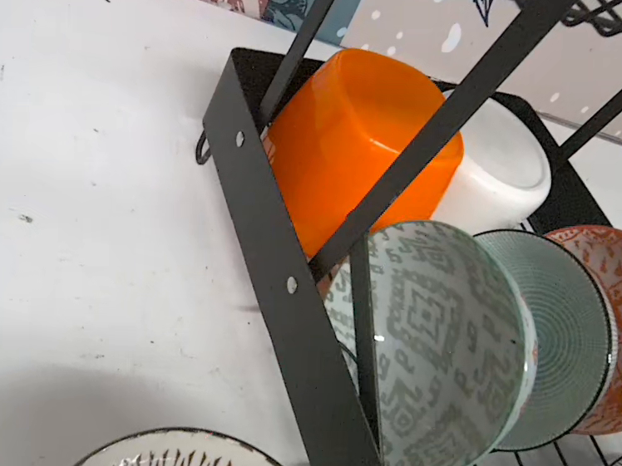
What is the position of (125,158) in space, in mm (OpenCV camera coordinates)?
(-122, -46, 360)

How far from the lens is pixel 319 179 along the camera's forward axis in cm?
33.1

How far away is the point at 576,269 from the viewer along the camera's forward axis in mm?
306

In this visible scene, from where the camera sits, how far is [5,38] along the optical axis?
36.7 cm

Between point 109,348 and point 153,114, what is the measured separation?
18.0 centimetres

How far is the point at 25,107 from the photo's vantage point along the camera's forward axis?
1.122 feet

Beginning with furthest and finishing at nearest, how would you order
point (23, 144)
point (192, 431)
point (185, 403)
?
point (23, 144), point (185, 403), point (192, 431)

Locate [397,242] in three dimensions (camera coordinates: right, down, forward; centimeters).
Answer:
(4.2, 0.6, 30.9)

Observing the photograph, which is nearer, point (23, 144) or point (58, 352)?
point (58, 352)

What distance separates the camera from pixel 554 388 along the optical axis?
30.6cm

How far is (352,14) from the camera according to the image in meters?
0.602

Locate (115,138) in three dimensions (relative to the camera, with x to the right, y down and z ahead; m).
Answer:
(-0.131, -0.059, 0.365)

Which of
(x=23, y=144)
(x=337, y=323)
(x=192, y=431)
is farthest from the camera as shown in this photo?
(x=23, y=144)

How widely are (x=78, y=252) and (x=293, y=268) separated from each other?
0.402 feet

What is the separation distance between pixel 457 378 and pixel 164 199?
0.656 ft

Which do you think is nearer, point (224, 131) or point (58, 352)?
point (58, 352)

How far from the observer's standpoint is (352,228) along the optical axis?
258 millimetres

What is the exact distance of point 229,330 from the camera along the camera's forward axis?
1.056 ft

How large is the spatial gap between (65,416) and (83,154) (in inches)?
6.48

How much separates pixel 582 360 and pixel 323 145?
0.546 ft

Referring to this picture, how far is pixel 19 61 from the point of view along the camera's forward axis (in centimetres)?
36.3

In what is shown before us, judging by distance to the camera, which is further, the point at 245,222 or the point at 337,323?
the point at 245,222

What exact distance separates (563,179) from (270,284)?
0.938 feet
